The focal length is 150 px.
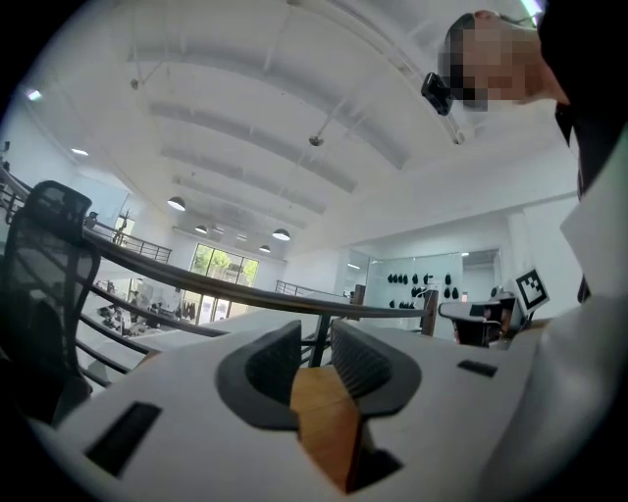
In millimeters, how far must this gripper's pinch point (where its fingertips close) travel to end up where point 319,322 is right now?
745

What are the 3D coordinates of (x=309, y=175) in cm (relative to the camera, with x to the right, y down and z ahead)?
(-11.6, -186.0, 349.9)

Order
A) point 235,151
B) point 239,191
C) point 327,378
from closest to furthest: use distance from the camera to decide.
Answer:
point 327,378 → point 235,151 → point 239,191

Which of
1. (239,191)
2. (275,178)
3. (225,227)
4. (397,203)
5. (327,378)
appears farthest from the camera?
(225,227)

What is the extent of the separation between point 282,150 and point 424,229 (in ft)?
10.429

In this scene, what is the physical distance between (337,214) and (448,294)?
3522 millimetres

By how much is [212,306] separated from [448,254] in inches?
361.14

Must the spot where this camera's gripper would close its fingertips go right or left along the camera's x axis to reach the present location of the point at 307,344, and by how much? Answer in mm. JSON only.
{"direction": "left", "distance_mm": 43}

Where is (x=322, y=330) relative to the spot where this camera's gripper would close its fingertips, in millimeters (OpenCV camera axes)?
(37, 399, 636)

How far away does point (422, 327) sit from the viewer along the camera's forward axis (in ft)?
4.388

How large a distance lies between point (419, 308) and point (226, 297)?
4168mm

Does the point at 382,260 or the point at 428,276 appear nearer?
the point at 428,276

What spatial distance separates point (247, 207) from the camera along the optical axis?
16.250ft

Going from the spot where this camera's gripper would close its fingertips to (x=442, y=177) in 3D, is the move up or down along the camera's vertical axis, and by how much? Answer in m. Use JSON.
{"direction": "up", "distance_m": 1.111}

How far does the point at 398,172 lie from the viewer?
247.6 cm

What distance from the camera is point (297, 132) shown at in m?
2.463

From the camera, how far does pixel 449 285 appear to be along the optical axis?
263.0 cm

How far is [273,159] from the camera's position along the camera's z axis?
10.358 feet

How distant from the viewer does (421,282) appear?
10.752ft

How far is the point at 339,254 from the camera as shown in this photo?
3966 millimetres

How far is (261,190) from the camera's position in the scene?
4.171m

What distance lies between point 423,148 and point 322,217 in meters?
3.464

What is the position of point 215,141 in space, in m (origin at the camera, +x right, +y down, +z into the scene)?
(-2.378, -2.582, 2.697)

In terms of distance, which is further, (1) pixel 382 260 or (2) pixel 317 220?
(2) pixel 317 220

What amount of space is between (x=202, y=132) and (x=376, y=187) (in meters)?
4.226

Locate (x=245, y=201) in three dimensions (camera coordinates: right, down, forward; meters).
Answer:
(-2.454, -1.695, 4.901)

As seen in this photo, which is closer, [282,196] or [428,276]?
[428,276]
